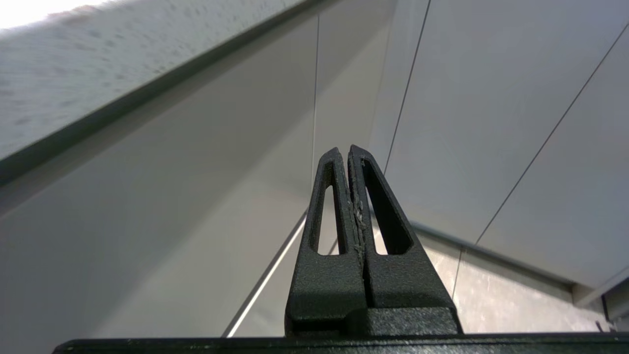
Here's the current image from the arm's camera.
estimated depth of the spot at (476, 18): 59.0 cm
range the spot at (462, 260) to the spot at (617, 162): 50.3 cm
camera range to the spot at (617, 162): 64.6 cm
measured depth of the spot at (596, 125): 61.8 cm
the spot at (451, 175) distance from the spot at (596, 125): 31.0 cm
